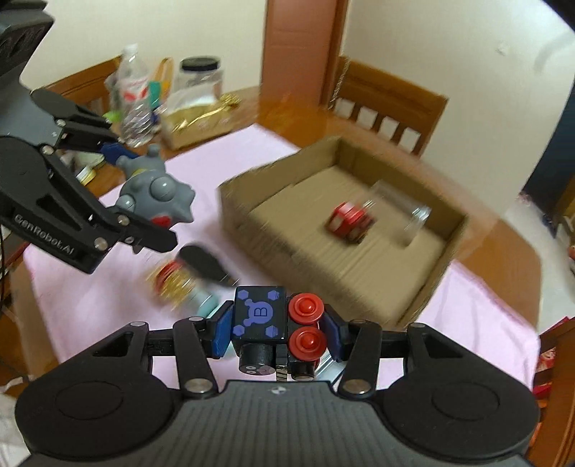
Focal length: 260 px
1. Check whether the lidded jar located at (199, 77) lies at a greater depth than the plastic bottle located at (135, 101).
yes
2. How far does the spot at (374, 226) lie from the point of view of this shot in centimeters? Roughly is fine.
approximately 38 centimeters
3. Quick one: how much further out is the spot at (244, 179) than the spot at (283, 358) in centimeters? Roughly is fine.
approximately 21 centimeters
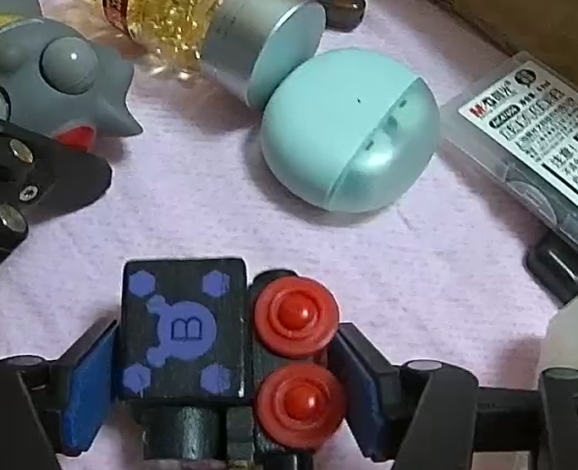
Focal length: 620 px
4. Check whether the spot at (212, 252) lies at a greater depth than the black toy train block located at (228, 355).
yes
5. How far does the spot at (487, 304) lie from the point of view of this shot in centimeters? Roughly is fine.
approximately 18 centimeters
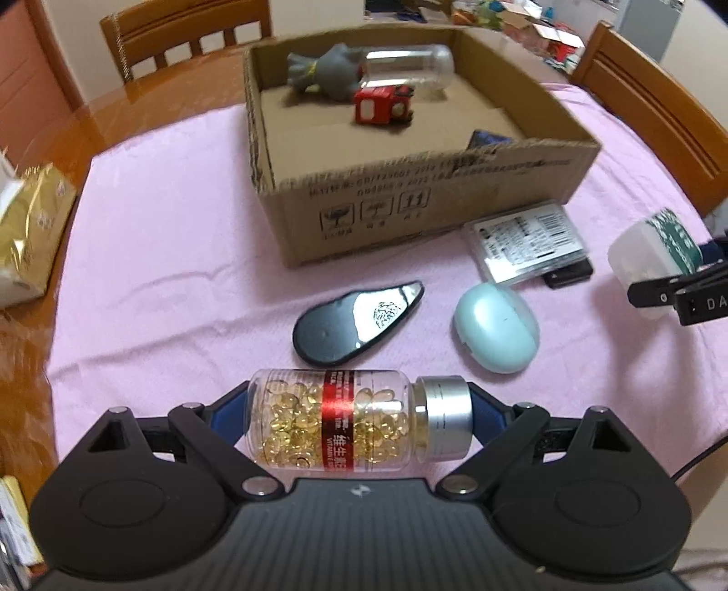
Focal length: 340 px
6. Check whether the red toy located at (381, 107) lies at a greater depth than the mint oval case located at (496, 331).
yes
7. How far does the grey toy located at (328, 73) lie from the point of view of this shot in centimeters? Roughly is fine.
approximately 27 centimeters
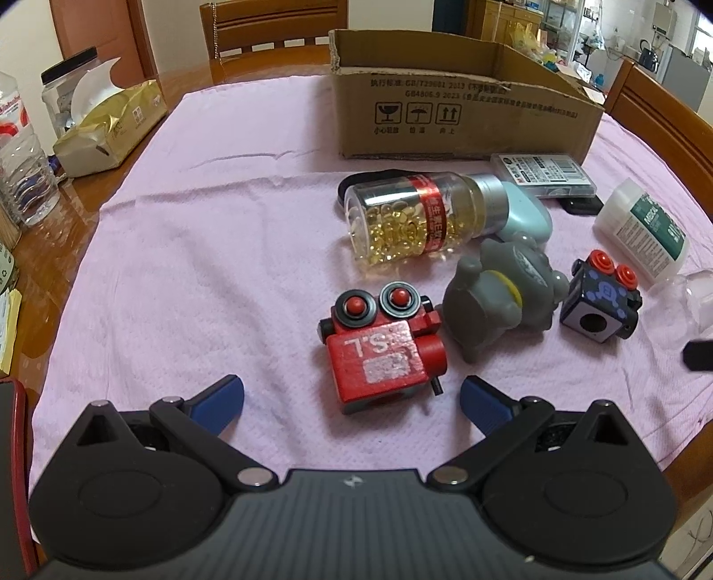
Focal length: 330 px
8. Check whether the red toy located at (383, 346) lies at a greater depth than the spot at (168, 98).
no
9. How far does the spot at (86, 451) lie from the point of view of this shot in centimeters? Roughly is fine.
approximately 5 centimeters
